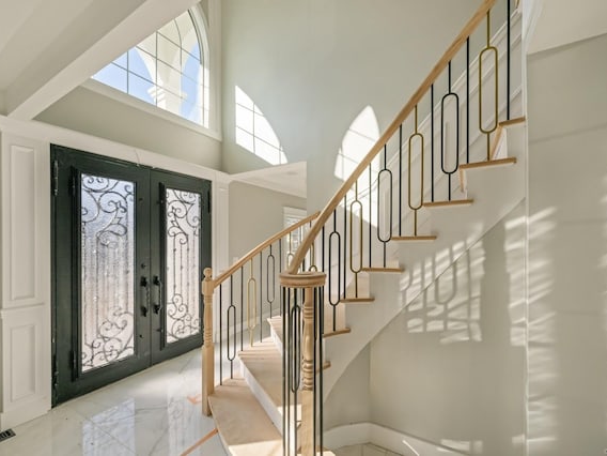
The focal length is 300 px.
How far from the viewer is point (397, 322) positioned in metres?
2.49

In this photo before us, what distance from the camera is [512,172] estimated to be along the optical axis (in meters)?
1.69

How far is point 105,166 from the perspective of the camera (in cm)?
293

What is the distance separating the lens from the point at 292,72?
144 inches

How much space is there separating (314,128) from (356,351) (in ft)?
8.03

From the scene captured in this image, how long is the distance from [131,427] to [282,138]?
318cm

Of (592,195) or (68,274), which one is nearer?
(592,195)

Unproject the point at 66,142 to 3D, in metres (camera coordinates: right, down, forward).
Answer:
(-2.10, -0.75, 2.65)

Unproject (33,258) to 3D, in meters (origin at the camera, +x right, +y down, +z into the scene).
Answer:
(-2.23, 0.25, 2.46)

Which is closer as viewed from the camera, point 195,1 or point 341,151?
point 195,1

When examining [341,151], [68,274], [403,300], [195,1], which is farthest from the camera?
[341,151]

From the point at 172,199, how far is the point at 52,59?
74.6 inches

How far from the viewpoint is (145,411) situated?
2.57m

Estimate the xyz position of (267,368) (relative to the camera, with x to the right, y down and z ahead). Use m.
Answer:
(-0.30, 1.18, 2.55)

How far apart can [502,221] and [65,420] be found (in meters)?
3.67

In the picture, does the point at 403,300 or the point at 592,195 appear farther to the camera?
the point at 403,300

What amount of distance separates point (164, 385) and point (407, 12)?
14.3 ft

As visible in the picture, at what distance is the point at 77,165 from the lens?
272 cm

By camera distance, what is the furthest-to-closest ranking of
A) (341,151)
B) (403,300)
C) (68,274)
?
(341,151) → (68,274) → (403,300)

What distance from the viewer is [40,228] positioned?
98.4 inches

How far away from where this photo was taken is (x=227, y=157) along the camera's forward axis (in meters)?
4.30

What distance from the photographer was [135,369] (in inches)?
126

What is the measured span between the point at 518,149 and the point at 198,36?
13.7 feet
